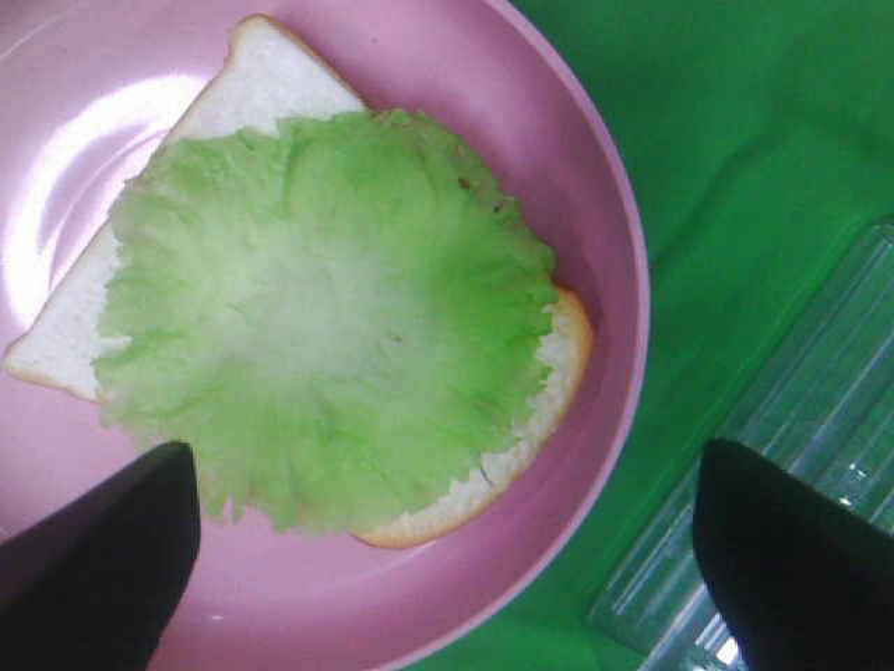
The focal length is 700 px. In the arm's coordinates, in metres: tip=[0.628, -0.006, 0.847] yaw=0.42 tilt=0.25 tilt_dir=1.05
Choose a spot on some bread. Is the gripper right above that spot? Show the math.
Bread: at (271, 80)
Spot straight below the gripper: (391, 375)
Error right in the picture ≈ -0.026 m
Error up in the picture ≈ 0.073 m
Picture right, in the arm's axes = (cos(yaw), sin(yaw)) = (cos(0.42), sin(0.42)) = (0.913, 0.408)
Picture up, in the arm's axes = (-sin(yaw), cos(yaw)) = (-0.408, 0.913)
Move = error right × picture right + error up × picture up = -0.026 × (0.913, 0.408) + 0.073 × (-0.408, 0.913) = (-0.054, 0.056) m
New position = tip + move = (0.628, -0.006) + (-0.054, 0.056) = (0.574, 0.050) m
Length of the move = √((-0.054)² + 0.056²) = 0.078 m
Lined up (within 0.02 m)? 0.078 ≥ 0.02, so no
